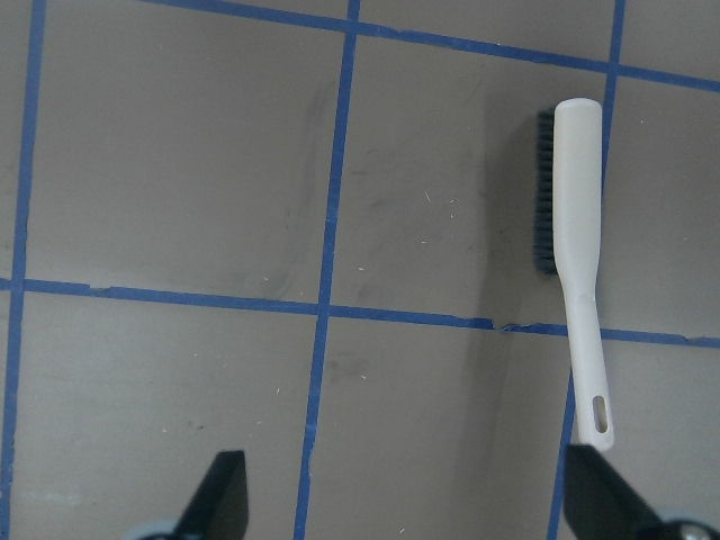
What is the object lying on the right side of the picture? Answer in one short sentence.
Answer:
It is a white brush with dark bristles.
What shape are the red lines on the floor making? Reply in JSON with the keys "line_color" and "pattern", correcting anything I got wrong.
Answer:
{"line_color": "blue", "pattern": "grid"}
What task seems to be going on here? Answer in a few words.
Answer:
Probably picking up the brush.
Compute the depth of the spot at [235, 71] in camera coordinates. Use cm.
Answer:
Around 41.9 cm.
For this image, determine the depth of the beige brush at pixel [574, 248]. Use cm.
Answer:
Around 41.3 cm.
